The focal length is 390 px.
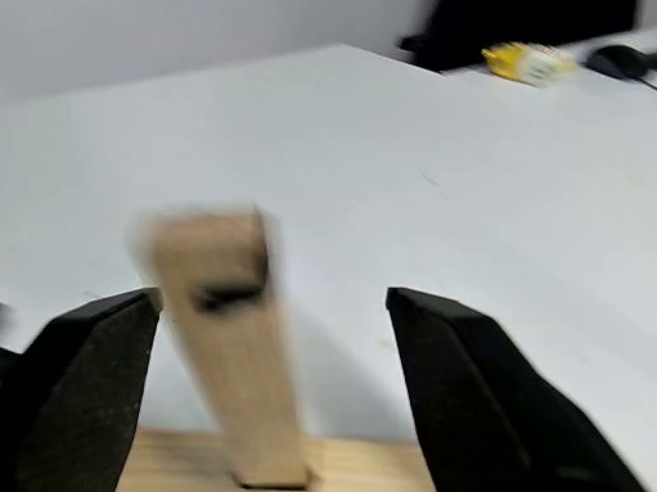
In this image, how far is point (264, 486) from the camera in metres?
0.153

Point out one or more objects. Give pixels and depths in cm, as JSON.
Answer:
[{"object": "stub", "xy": [230, 356], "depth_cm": 10.6}]

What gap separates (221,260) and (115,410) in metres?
0.039

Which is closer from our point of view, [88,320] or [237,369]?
[88,320]

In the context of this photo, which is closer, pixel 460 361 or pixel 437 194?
pixel 460 361

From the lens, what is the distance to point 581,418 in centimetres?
6.0

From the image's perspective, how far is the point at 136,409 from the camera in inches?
3.26

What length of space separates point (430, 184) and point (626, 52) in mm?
502

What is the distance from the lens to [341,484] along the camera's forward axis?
0.158 m

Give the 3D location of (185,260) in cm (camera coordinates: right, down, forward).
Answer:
(-3.4, 0.3, 8.9)

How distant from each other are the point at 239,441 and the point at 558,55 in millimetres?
659

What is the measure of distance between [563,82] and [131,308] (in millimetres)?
693

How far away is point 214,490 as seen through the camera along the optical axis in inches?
6.01

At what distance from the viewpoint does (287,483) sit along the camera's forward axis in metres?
0.152

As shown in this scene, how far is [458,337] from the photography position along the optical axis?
0.071 metres

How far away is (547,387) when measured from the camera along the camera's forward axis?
64 mm

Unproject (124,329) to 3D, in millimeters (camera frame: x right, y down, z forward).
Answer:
(-43, 17, 76)
